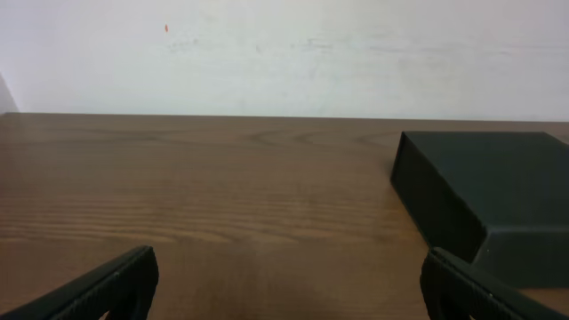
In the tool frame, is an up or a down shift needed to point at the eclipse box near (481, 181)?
Down.
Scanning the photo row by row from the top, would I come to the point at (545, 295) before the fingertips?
No.
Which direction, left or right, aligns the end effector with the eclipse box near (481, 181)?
Right.
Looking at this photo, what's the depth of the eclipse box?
11.3 in.
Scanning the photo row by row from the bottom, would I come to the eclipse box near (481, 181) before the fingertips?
No.
